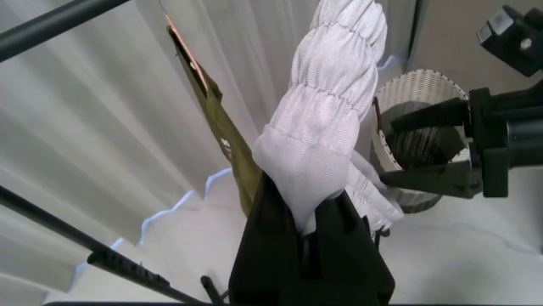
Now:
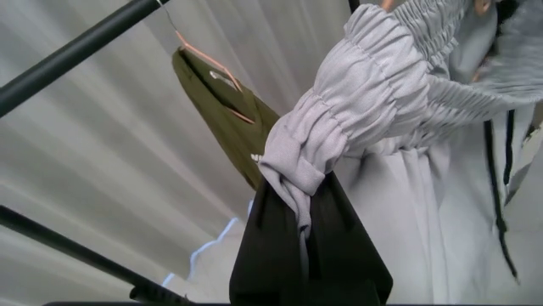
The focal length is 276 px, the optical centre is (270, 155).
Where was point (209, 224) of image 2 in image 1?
[165, 194]
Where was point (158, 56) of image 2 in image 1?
[132, 18]
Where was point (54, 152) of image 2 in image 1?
[3, 103]
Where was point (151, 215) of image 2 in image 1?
[106, 180]
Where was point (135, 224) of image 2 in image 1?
[88, 187]
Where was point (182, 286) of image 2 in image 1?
[132, 251]
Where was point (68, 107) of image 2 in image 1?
[24, 56]
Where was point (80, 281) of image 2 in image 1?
[20, 240]
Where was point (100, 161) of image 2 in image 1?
[56, 119]
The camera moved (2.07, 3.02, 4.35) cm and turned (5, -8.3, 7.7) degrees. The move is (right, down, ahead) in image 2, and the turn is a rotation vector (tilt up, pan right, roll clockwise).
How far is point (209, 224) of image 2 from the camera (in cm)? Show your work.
Match in image 1: (165, 194)
Lens distortion: small
Without the rotation = (165, 194) rotated by (-5, 8.3, -7.7) degrees = (215, 228)
Disparity in x = 215 - 209 = 6 px, too small to triangulate
Depth: about 148.1 cm
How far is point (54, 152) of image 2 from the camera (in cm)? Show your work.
Match in image 1: (3, 103)
Lens distortion: too large to triangulate
Depth: about 93.3 cm
